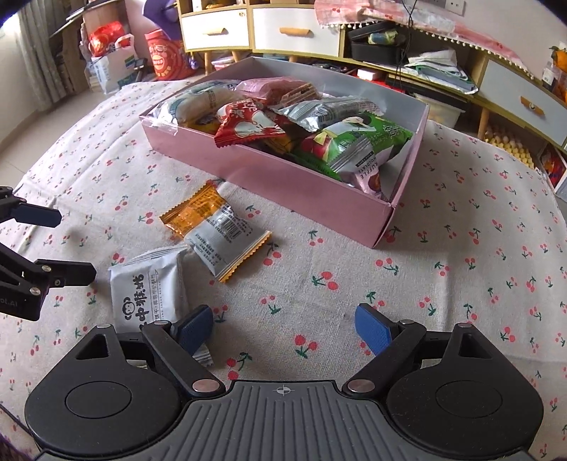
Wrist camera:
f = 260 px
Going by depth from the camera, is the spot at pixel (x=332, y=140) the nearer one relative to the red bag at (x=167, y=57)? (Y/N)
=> Y
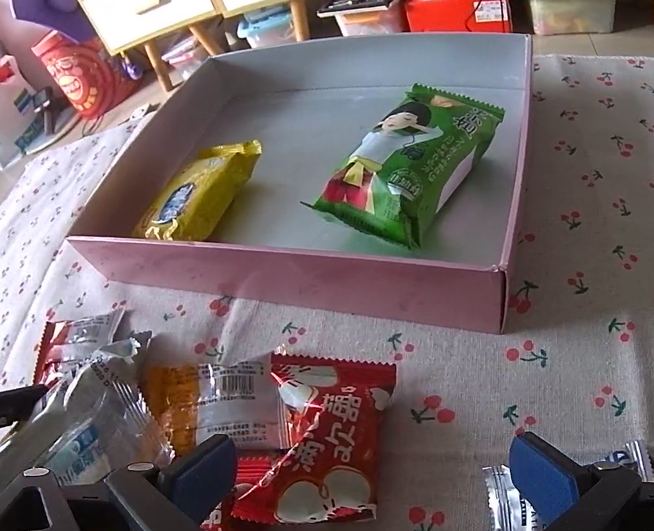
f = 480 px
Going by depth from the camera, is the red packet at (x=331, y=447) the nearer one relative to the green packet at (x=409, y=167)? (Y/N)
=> Y
